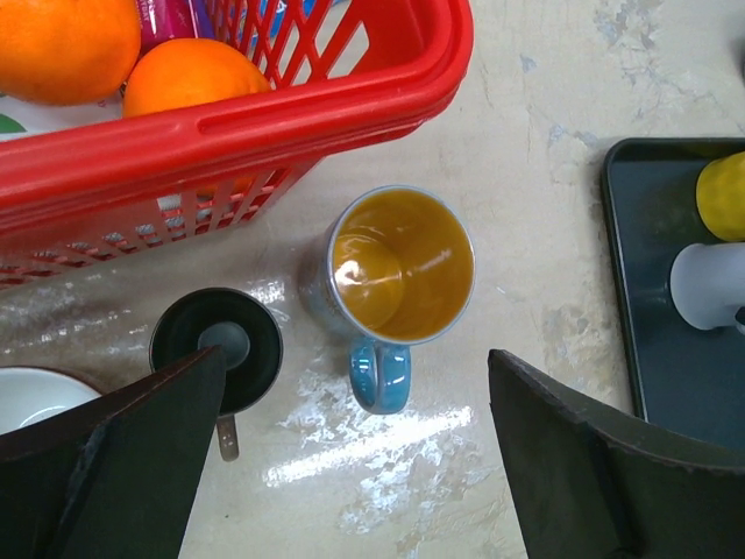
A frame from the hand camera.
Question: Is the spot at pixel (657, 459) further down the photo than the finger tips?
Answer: yes

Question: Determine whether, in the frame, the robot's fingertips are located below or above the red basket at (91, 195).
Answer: below

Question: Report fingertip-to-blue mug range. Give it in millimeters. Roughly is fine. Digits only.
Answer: 202

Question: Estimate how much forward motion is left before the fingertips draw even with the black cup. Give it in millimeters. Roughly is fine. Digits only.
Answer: 102

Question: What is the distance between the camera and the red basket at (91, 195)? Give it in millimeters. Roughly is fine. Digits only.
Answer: 92

